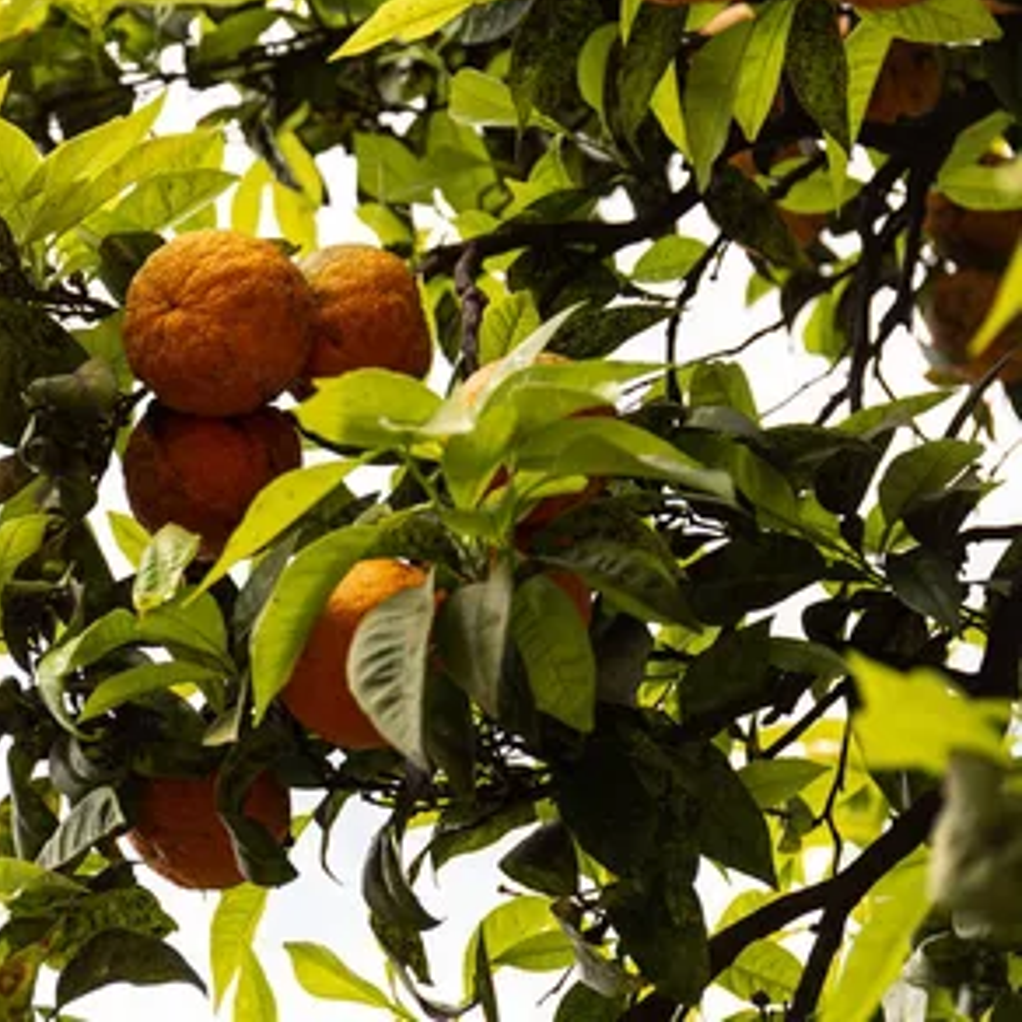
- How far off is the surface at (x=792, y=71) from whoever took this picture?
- 151 cm
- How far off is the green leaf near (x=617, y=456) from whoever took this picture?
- 131 cm
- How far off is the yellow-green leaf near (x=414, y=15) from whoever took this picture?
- 158 cm
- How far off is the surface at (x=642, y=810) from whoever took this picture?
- 141 cm
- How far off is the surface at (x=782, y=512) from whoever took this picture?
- 148 cm
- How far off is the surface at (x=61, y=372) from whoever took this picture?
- 154 cm
